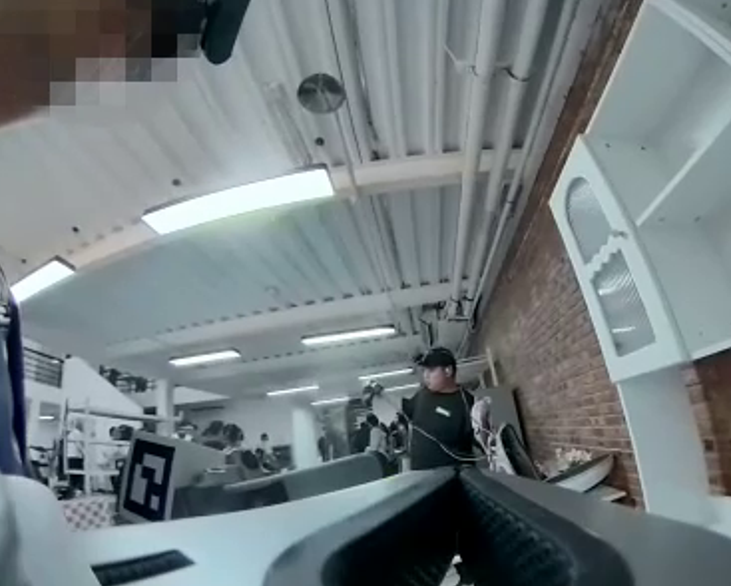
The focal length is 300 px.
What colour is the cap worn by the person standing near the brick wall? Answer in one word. Black
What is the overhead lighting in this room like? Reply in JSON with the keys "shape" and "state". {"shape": "long rectangular panels", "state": "on"}
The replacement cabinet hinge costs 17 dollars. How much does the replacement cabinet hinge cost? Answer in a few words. 17 dollars
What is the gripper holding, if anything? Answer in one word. Nothing
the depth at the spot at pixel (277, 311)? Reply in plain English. 388 cm from the camera.
